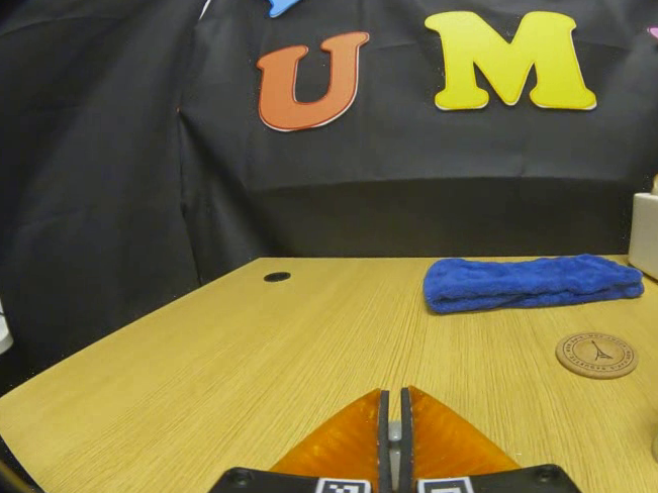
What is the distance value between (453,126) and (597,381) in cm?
53.4

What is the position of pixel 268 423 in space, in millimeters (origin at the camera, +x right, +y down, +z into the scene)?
(-54, 152, 212)

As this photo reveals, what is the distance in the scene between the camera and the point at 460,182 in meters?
0.55

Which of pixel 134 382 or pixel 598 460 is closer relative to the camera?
pixel 598 460

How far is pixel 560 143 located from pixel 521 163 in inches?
3.61

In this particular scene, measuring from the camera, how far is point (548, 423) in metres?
0.15

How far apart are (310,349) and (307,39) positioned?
2.534 ft

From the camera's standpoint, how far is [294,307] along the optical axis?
0.45 meters

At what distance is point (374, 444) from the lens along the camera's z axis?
0.310 feet

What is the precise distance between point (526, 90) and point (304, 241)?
0.59m

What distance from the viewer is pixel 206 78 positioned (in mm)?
751

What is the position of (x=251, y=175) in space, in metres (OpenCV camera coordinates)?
(-0.193, -0.194, 0.753)

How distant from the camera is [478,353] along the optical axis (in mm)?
271

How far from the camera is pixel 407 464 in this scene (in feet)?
0.26

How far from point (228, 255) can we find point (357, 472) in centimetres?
81.6

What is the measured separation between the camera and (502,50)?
1.484 feet

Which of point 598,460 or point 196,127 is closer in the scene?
point 598,460

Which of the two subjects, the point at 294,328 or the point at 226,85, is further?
the point at 226,85

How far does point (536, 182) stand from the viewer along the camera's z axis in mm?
486

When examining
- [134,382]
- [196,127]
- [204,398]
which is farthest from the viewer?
[196,127]

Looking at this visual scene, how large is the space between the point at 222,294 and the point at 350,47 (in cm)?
64.4

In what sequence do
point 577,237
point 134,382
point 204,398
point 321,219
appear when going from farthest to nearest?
point 321,219, point 577,237, point 134,382, point 204,398

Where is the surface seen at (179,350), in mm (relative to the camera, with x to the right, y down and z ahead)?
(-187, 137, 345)
